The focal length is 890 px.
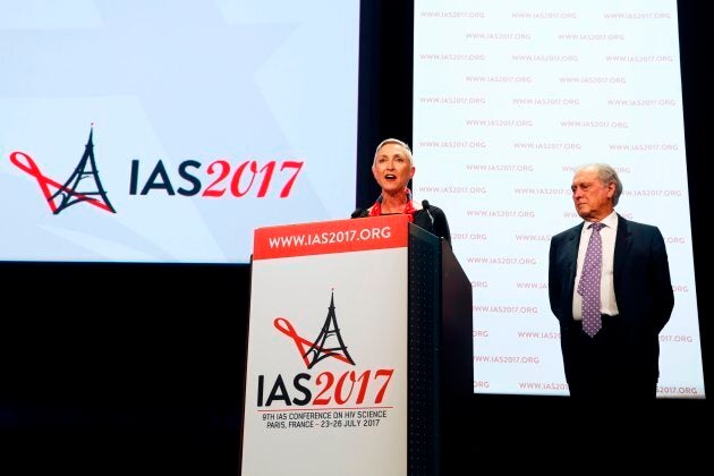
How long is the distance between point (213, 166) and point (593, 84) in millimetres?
2135

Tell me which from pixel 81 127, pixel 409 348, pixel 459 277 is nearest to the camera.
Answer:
pixel 409 348

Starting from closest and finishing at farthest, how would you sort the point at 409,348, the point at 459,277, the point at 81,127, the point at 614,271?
the point at 409,348 → the point at 459,277 → the point at 614,271 → the point at 81,127

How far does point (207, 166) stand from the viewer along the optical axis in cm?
461

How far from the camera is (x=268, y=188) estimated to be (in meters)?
4.57

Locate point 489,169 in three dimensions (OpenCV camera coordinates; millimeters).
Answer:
(723, -376, 4848)

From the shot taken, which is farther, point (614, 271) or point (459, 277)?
point (614, 271)

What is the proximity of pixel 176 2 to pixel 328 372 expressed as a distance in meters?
3.35

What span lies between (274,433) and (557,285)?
93.4 inches

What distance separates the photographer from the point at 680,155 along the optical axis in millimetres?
4754

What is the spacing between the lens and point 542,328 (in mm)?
4605

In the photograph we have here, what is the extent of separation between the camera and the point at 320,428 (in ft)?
6.74

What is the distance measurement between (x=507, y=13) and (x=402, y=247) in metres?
3.35

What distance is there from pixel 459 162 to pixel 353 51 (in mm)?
836

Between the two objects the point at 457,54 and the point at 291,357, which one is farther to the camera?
the point at 457,54

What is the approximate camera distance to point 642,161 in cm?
477

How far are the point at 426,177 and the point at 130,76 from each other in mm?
1685

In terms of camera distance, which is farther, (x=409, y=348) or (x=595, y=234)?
(x=595, y=234)

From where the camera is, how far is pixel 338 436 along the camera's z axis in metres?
2.04

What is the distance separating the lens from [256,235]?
7.48 feet

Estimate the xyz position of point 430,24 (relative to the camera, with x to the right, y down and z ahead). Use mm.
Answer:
(417, -1219, 5051)

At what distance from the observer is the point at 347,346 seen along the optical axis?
207cm

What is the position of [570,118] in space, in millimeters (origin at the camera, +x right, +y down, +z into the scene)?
(1178, -659, 4879)
